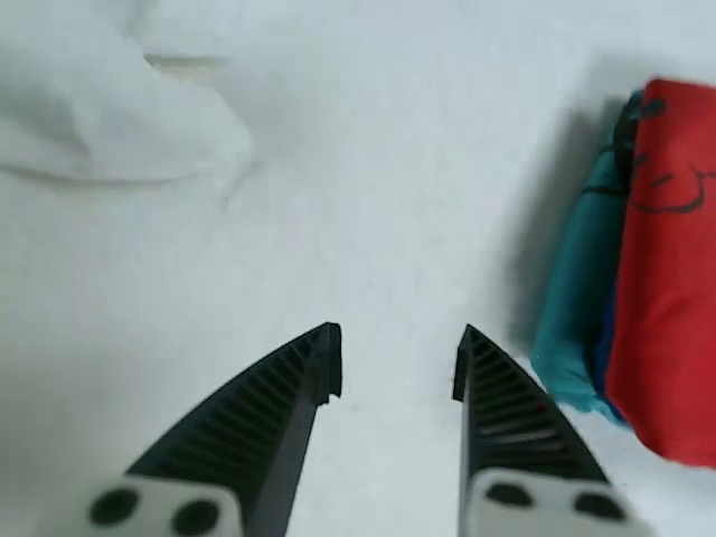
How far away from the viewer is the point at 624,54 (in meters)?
0.231

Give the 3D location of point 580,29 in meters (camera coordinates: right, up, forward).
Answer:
(0.095, 0.108, 0.229)

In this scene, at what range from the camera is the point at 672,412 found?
166 mm

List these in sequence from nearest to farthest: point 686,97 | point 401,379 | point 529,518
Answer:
point 529,518, point 686,97, point 401,379

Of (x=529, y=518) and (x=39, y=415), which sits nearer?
(x=529, y=518)

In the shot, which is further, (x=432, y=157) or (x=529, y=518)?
(x=432, y=157)

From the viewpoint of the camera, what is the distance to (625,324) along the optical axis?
0.180 meters

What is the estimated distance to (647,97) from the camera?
0.662 feet

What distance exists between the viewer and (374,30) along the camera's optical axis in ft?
0.723

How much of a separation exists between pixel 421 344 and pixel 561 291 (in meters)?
0.065

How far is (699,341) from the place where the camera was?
17.2 cm

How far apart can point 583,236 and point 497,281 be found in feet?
0.136

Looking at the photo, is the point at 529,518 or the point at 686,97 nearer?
the point at 529,518

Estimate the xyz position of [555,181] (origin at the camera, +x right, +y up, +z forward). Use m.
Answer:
(0.086, 0.040, 0.232)

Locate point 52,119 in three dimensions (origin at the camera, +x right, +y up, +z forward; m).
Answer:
(-0.132, 0.062, 0.210)

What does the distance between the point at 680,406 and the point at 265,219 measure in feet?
0.562

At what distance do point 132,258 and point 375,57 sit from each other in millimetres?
136

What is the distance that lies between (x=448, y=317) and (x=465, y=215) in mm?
47

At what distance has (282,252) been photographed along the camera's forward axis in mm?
223

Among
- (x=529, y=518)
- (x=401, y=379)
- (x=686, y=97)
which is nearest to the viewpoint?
(x=529, y=518)

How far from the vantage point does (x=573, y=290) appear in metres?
0.215

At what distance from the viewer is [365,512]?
0.765 feet

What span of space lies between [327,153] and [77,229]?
110 millimetres
